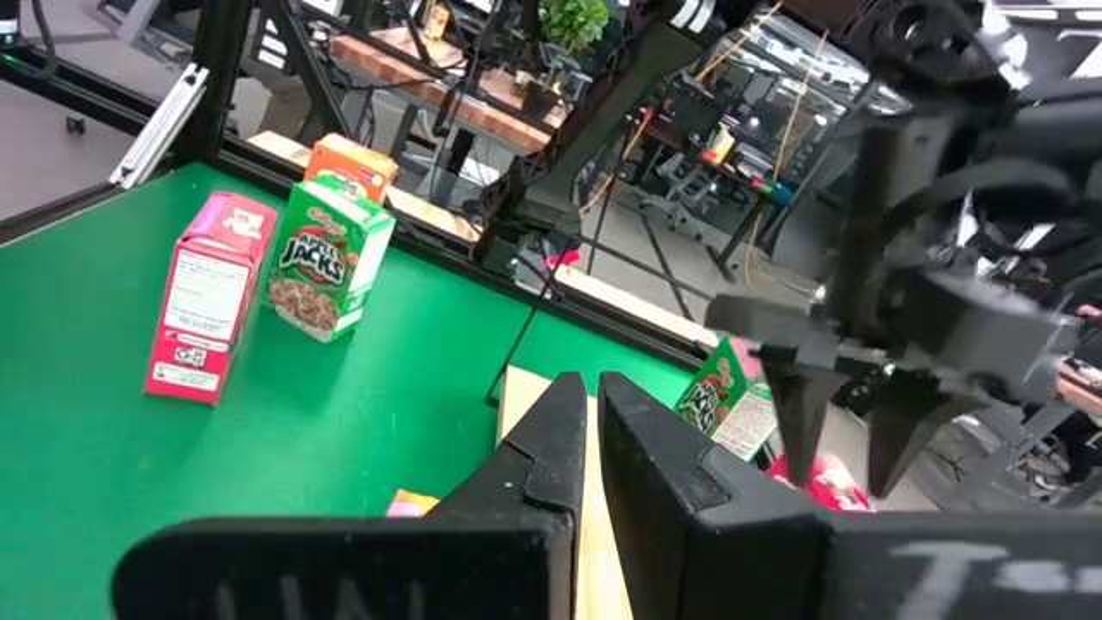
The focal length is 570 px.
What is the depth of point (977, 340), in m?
0.24
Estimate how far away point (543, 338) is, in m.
0.67
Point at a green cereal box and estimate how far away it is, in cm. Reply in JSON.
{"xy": [338, 226], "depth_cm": 43.6}
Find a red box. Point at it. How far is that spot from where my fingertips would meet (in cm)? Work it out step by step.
Where the fingertips would meet: pixel (602, 406), depth ≈ 10.9 cm
Red box: pixel (219, 250), depth ≈ 31.8 cm
Ahead = object depth - fingertip depth = 31.8 - 10.9 = 20.9 cm
Right of the fingertips ≈ -19.7 cm
Down from the fingertips ≈ -5.3 cm
Distance = √(ahead² + right² + down²) = √(20.9² + (-19.7)² + (-5.3)²) = 29.2 cm
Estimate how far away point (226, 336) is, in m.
0.35
